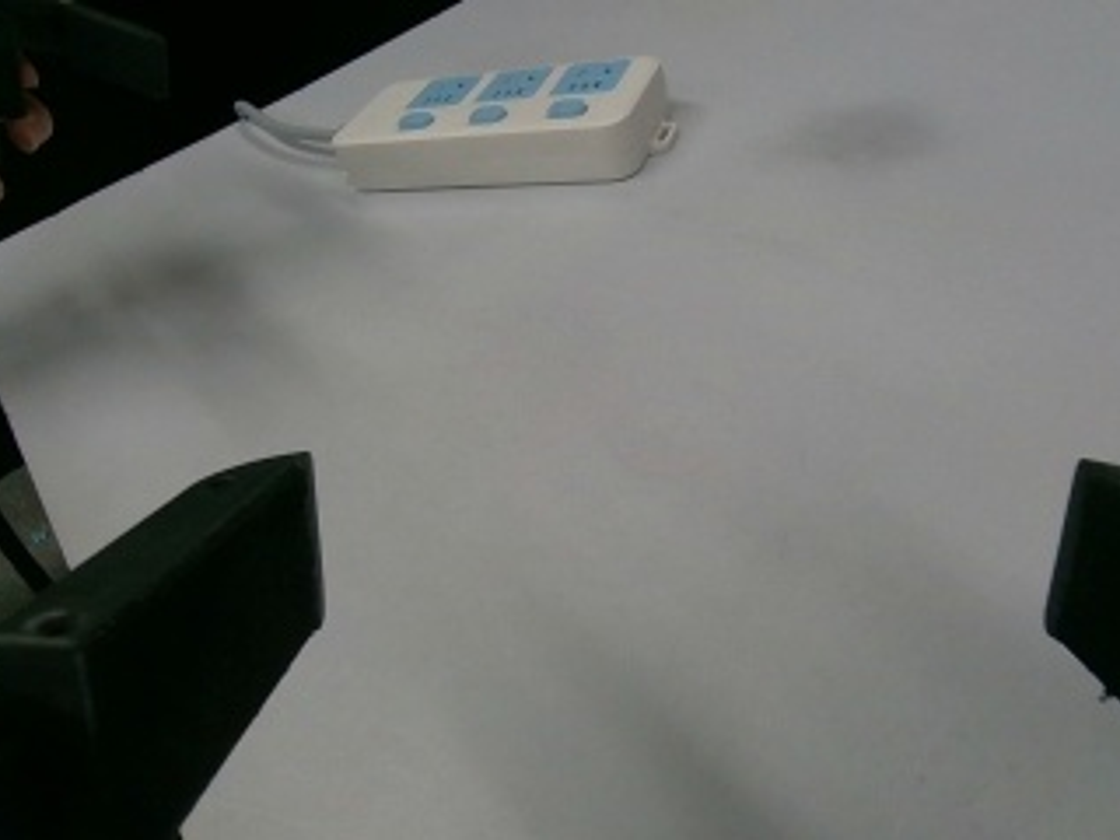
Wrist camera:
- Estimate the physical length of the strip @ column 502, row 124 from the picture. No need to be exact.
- Maybe 0.17 meters.
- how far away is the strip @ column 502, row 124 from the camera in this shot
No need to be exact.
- About 0.34 meters from the camera.
